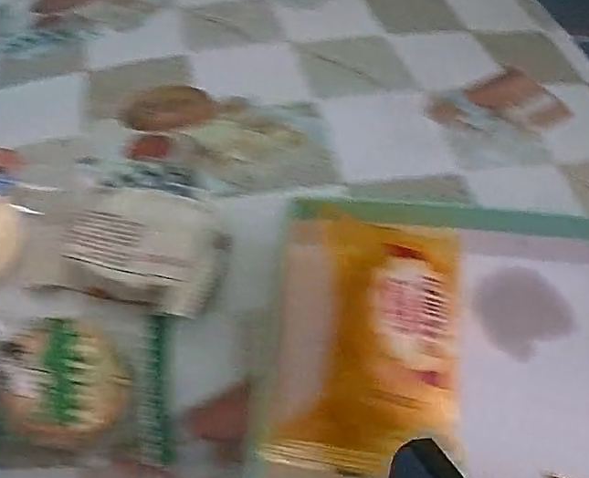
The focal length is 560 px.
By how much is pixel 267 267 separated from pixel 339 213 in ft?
0.146

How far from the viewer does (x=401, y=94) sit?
0.327 meters

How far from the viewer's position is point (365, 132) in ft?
1.005

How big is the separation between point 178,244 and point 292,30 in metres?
0.196

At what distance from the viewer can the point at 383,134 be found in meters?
0.307

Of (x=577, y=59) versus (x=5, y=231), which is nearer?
(x=5, y=231)

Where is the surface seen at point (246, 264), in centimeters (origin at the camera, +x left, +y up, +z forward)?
(2.2, -1.1, 25.6)

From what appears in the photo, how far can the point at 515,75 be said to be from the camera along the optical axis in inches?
13.63

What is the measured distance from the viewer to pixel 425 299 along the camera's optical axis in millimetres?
197

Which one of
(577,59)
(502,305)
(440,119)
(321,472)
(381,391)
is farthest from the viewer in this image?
(577,59)

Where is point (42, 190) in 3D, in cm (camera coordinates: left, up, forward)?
(13.2, 2.7, 27.6)

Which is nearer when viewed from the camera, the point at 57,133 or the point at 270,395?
the point at 270,395

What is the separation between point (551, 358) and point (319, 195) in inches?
5.39

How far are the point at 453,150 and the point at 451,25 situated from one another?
5.05 inches

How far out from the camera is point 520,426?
0.214 metres

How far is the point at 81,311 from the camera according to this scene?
23.6 cm

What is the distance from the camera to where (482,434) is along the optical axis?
212 mm

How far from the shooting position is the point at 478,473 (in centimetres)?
20.2

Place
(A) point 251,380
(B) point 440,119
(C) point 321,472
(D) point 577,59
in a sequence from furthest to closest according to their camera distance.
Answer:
(D) point 577,59 > (B) point 440,119 > (A) point 251,380 > (C) point 321,472

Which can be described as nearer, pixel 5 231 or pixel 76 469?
pixel 76 469

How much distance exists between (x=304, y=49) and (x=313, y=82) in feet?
0.112

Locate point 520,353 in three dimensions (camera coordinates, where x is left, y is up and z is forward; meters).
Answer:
(-0.103, -0.048, 0.233)

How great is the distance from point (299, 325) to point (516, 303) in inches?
4.09
